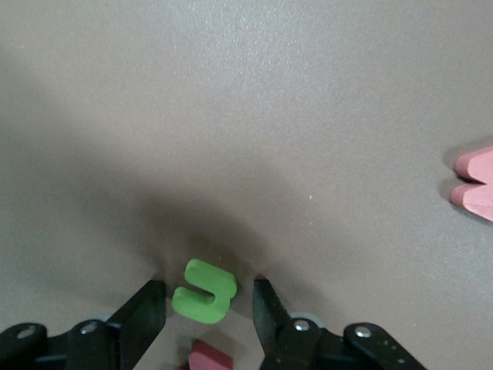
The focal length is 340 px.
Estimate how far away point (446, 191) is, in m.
0.148
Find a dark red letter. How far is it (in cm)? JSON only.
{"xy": [208, 357], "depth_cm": 15.3}
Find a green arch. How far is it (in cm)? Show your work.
Pixel: (223, 285)
Edges: (192, 319), (217, 266)
Apparent size = √((217 − 192)² + (319 − 266)²) = 59 px
True size ≈ 2.5 cm
Depth = focal length × true size ÷ apparent size = 340 × 2.5 ÷ 59 = 14.4 cm
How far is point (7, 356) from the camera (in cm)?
9.5
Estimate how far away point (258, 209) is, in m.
0.148
